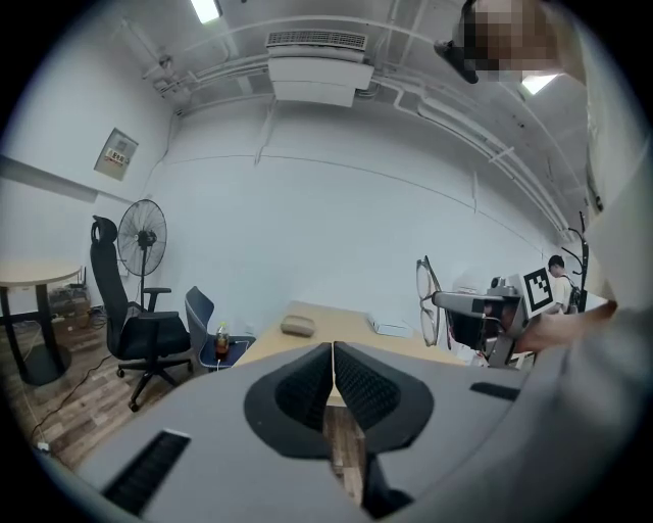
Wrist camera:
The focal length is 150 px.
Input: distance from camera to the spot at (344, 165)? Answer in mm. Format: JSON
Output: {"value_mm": 1371}
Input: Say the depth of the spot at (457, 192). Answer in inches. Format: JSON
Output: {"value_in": 55.0}
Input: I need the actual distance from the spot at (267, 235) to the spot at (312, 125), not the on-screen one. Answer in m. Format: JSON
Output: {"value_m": 1.338}
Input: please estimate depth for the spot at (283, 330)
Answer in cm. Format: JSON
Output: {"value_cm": 69.2}
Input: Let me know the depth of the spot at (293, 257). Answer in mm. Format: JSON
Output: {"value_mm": 1339}
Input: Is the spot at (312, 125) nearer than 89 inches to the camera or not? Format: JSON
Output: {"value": true}
